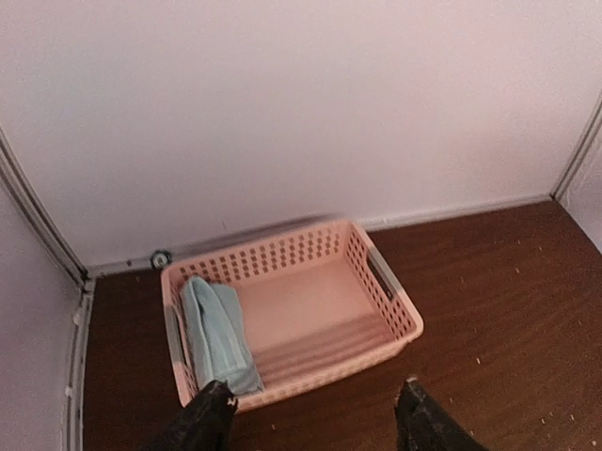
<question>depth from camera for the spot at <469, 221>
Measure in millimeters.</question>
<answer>About 607 mm.</answer>
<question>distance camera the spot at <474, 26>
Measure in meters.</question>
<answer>About 0.366 m.</answer>
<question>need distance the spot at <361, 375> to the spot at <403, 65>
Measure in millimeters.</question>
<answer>About 440 mm.</answer>
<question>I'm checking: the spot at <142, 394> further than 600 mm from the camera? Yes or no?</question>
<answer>No.</answer>
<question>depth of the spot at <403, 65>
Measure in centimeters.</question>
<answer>About 39.9 cm.</answer>
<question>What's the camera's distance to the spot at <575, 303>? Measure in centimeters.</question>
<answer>About 46.3 cm.</answer>
